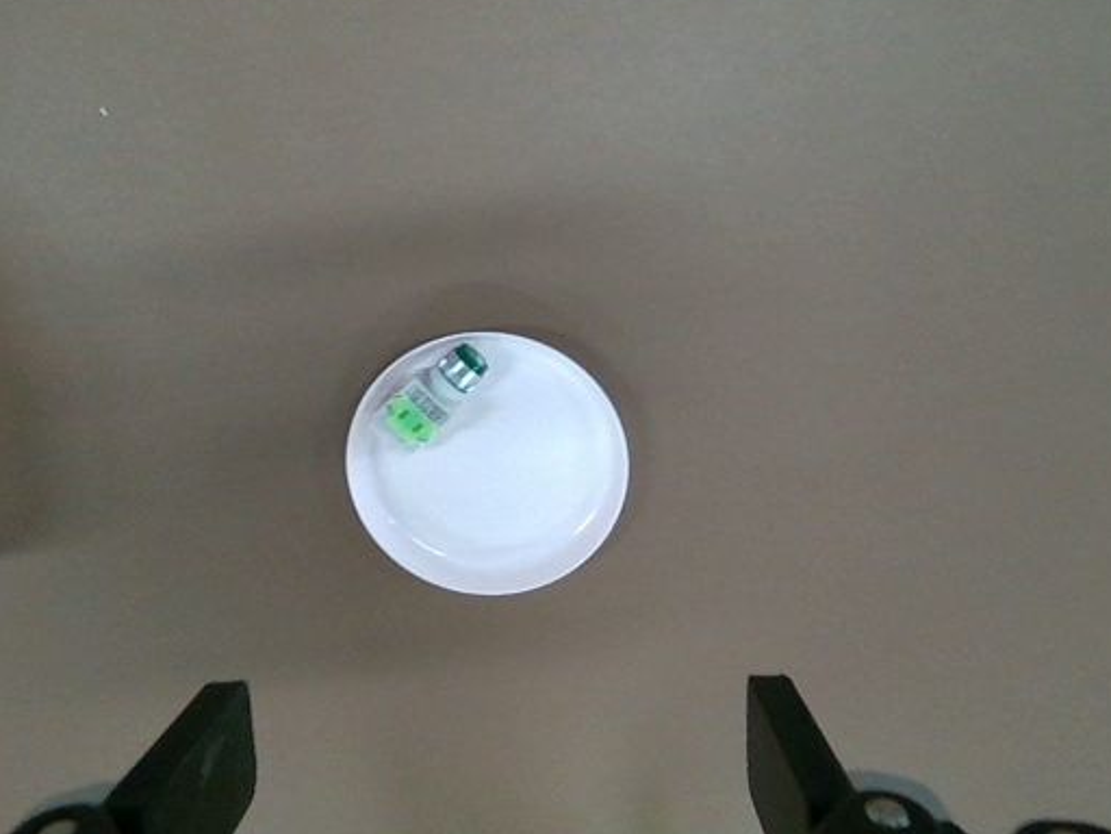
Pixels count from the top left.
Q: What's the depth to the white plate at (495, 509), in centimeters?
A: 57.3 centimeters
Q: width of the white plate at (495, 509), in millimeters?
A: 185 millimeters
